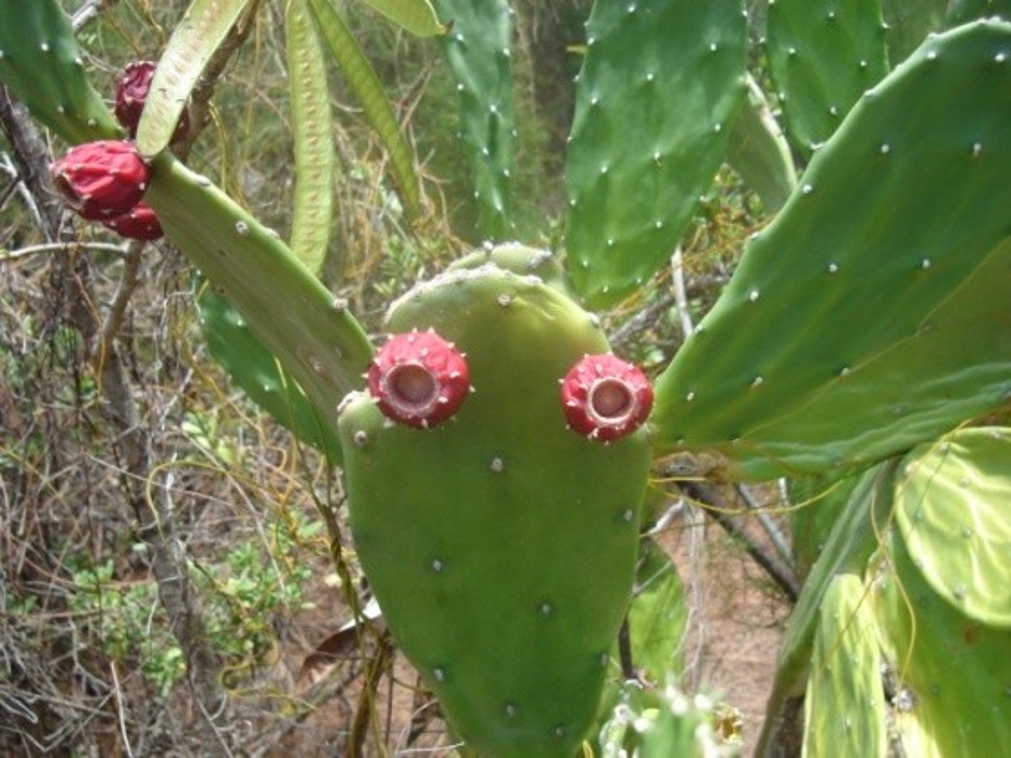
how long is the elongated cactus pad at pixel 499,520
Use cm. Roughly 24.2 cm.
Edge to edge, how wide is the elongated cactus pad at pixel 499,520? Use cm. Looks like 14.1 cm.
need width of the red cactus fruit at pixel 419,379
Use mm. 47 mm wide.
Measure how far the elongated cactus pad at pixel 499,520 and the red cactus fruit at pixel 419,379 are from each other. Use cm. Straight line: 10.1 cm.
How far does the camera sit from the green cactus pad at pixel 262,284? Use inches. Maybe 39.5 in.
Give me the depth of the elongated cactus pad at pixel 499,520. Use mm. Estimated at 1023 mm.
